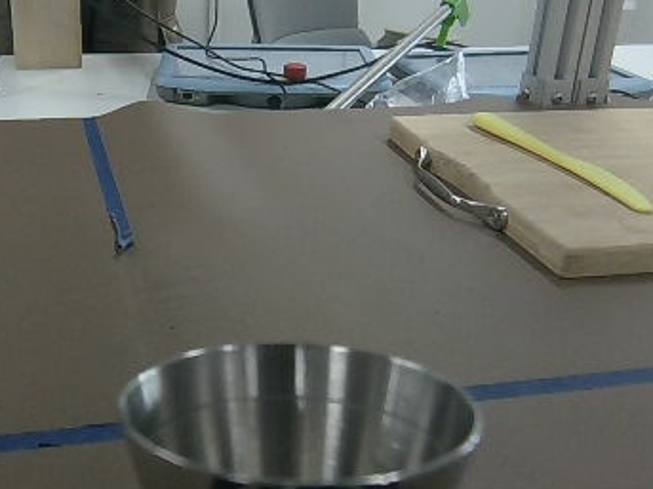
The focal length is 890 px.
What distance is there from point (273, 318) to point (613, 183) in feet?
0.819

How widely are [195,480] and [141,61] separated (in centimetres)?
122.0

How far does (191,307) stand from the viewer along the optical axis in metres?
0.409

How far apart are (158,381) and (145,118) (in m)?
0.504

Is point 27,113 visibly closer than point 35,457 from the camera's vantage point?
No

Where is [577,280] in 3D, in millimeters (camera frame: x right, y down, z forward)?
(126, 18, 466)

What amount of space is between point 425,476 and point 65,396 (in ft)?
0.703

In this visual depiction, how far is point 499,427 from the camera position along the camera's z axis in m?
0.344

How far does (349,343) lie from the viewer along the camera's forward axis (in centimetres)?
39.0

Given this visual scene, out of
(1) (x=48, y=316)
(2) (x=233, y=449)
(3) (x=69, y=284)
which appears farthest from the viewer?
(3) (x=69, y=284)

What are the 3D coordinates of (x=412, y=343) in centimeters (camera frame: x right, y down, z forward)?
(3.7, 4.4, 39.7)

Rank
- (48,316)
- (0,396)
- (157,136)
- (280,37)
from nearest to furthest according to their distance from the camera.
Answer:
(0,396) < (48,316) < (157,136) < (280,37)

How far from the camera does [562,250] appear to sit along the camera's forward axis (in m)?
0.464

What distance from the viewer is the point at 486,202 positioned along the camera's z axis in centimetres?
53.8

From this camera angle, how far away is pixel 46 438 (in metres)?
0.311

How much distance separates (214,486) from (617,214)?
405mm

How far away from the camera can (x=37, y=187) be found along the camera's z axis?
20.85 inches

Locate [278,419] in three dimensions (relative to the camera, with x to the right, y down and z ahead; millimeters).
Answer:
(-11, 40, 205)

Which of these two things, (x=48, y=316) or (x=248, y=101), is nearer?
(x=48, y=316)

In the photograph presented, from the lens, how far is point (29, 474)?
29.3 cm

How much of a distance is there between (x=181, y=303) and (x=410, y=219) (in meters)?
0.167

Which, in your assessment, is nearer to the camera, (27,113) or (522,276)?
(522,276)

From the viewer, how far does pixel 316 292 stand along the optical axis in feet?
1.421
